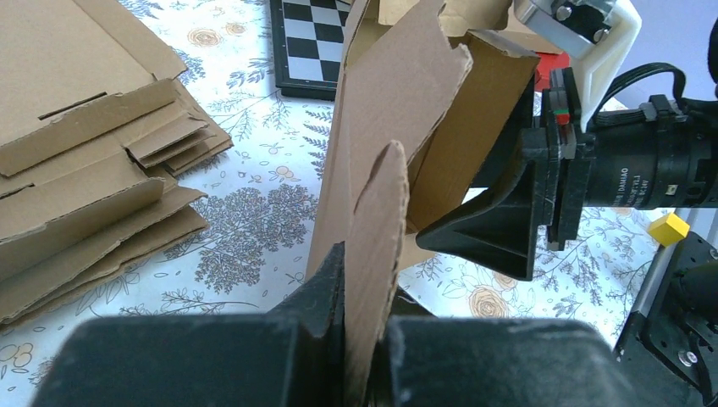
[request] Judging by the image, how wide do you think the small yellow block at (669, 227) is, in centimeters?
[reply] 3.6
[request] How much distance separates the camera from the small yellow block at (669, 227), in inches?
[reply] 16.3
